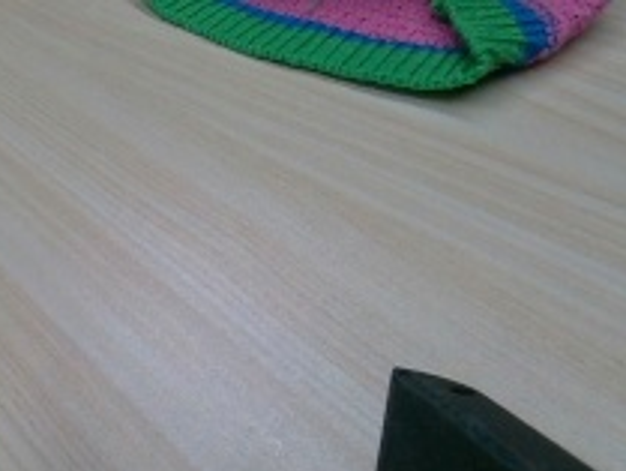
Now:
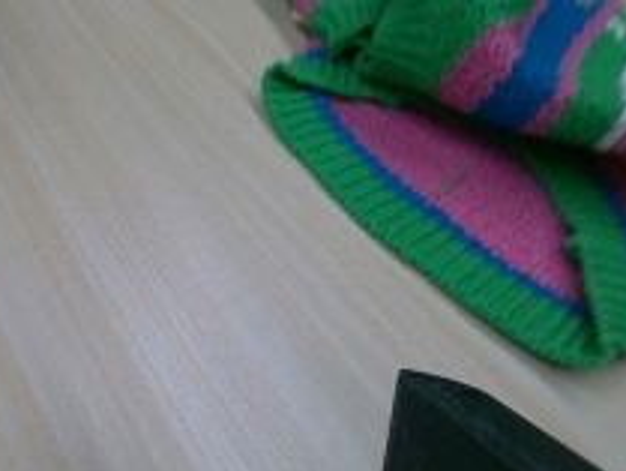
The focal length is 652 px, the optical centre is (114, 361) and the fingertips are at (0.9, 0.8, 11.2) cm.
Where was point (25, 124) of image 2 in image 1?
out of view
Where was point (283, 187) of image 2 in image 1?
[172, 50]
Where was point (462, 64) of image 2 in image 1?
out of view
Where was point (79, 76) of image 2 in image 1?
out of view
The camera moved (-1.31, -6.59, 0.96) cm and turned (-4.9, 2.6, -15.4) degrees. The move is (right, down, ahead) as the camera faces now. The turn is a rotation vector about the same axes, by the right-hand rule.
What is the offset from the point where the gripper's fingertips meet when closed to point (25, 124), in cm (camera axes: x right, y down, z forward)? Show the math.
Match in image 1: out of view, so can't triangulate
Depth ≈ 22.7 cm
Right of the camera = (x - centre x) * depth / focal length = (25 - 114) * 22.7 / 652 = -3.1 cm
Down from the camera = (y - centre y) * depth / focal length = (124 - 361) * 22.7 / 652 = -8.3 cm
Offset = (right, down, depth) - fingertips = (-3.1, -8.3, 22.7) - (0.9, 0.8, 11.2) = (-4.0, -9.1, 11.5) cm
Between the fingers? no
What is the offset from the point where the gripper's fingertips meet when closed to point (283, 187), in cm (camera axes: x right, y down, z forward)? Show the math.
Match in image 1: (172, 50)
Lens distortion: small
Without the rotation = (172, 50) rotated by (4.9, -2.6, 15.4) degrees = (236, 5)
Disparity in y = 5 - 187 = -182 px
Pixels from centre = 5 - 361 = -356 px
Depth = (focal length * move down - pixels from centre * move ahead) / disparity = (652 * (-6.59) - (-356) * 0.96) / (-182) = (-4296.68 - (-341.76)) / (-182) = -3954.92 / (-182) = 21.7 cm
Right of the camera = (x - centre x) * depth / focal length = (283 - 114) * 21.7 / 652 = 5.6 cm
Down from the camera = (y - centre y) * depth / focal length = (187 - 361) * 21.7 / 652 = -5.8 cm
Offset = (right, down, depth) - fingertips = (5.6, -5.8, 21.7) - (0.9, 0.8, 11.2) = (4.7, -6.6, 10.5) cm
Between the fingers? no
